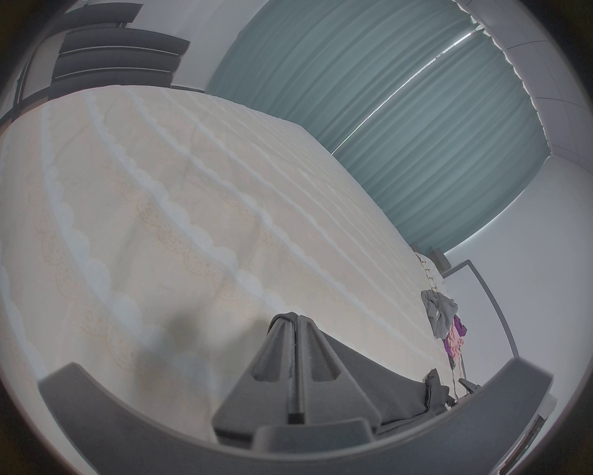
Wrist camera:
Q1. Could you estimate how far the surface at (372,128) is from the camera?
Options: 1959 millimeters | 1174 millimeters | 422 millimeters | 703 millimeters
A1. 1174 millimeters

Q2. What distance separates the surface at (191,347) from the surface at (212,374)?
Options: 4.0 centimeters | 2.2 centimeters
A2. 2.2 centimeters

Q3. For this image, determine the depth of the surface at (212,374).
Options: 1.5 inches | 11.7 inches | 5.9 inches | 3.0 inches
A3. 3.0 inches

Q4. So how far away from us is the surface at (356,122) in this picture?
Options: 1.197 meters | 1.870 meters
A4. 1.197 meters

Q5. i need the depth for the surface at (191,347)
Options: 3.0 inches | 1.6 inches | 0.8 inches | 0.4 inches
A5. 3.0 inches

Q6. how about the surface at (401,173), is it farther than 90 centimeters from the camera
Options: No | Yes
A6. Yes

